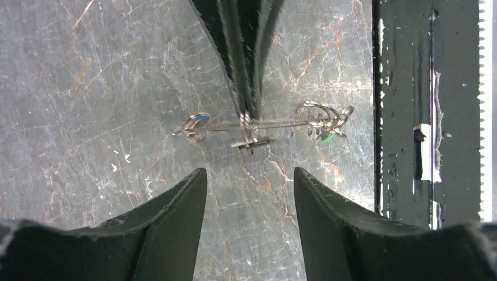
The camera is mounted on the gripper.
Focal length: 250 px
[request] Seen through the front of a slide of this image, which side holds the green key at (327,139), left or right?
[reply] right
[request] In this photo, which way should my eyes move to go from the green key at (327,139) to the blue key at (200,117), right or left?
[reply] left
